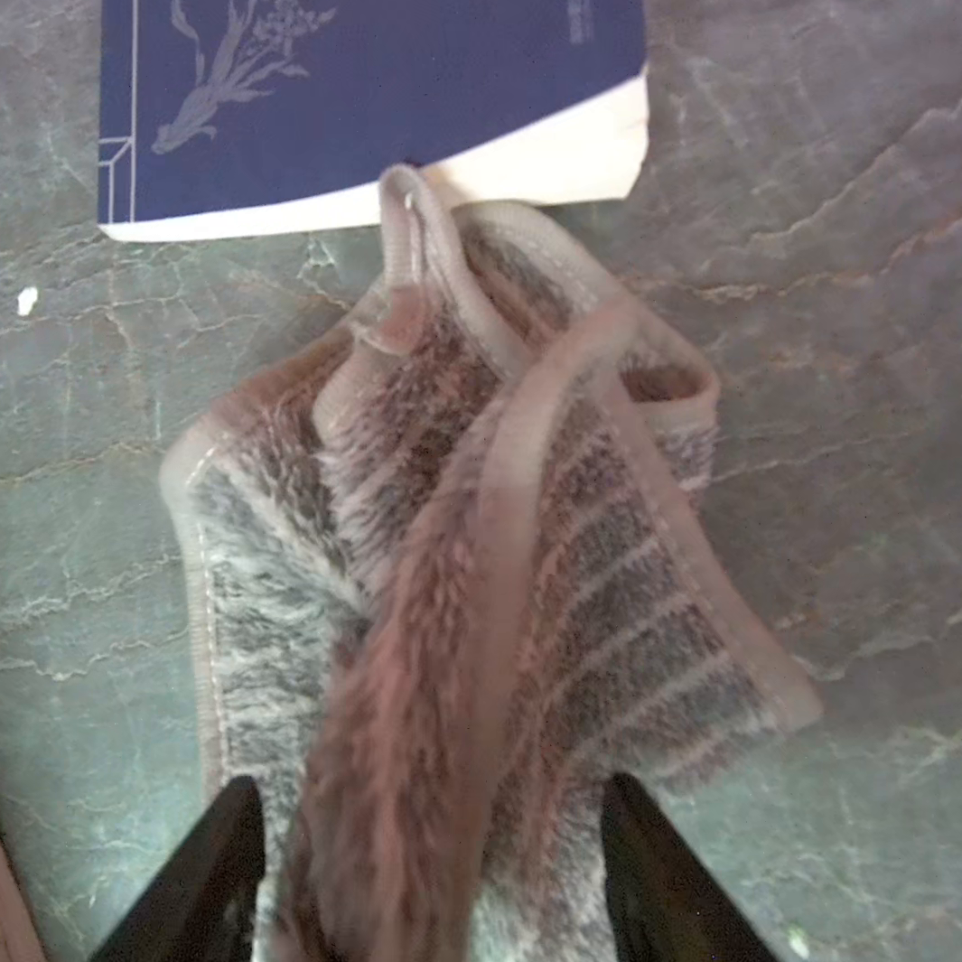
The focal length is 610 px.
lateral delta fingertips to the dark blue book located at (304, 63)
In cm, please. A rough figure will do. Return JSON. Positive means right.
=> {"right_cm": -3}
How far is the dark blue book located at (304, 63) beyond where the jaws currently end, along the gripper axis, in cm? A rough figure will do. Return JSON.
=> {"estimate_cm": 11}
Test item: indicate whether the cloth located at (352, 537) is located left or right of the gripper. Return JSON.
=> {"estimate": "left"}
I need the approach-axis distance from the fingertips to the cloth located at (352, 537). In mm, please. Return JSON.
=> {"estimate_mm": 34}
